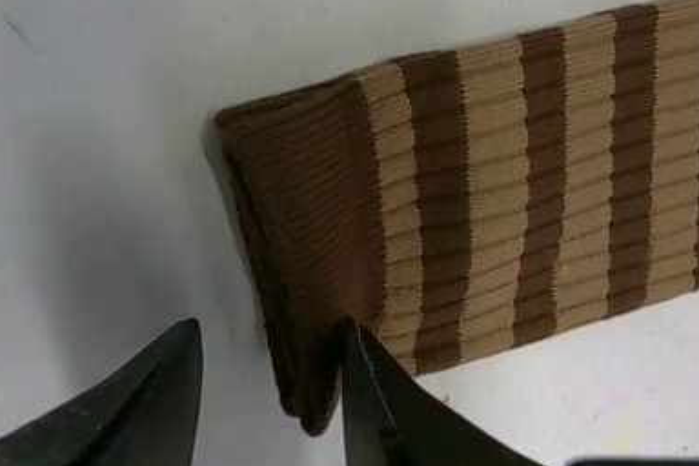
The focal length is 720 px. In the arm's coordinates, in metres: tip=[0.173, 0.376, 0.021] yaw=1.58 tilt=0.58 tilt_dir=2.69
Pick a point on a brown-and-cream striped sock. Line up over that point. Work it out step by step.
Brown-and-cream striped sock: pixel (476, 201)
Going straight down, the gripper lands at: (267, 334)
Offset right in the image ≈ 0.045 m
Offset up in the image ≈ 0.026 m
Image right, in the arm's axes = (cos(yaw), sin(yaw)) = (cos(1.58), sin(1.58)) = (-0.009, 1.000)
Image up, in the arm's axes = (-sin(yaw), cos(yaw)) = (-1.000, -0.009)
Move = offset right · image right + offset up · image up = 0.045 · (-0.009, 1.000) + 0.026 · (-1.000, -0.009) = (-0.026, 0.045) m
New position = tip + move = (0.173, 0.376) + (-0.026, 0.045) = (0.147, 0.421) m
Distance to move = √((-0.026)² + 0.045²) = 0.052 m
Lined up before the move (within 0.02 m)? 0.052 ≥ 0.02, so no
